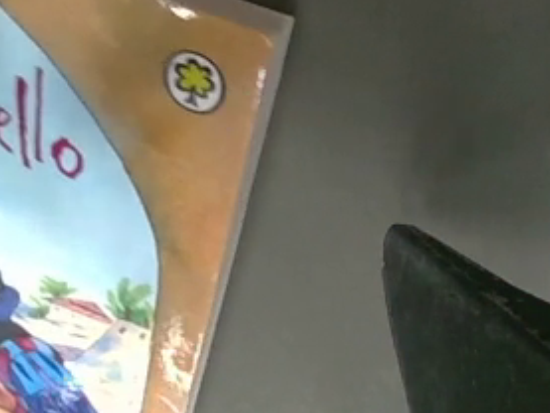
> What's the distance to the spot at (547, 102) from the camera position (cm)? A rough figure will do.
approx. 14 cm
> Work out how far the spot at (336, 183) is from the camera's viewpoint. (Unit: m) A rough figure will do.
approx. 0.16 m
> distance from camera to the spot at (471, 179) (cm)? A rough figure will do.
approx. 15 cm
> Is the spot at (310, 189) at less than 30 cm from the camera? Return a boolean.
true
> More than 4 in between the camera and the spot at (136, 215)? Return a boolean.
true
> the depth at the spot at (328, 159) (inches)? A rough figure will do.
approx. 6 in
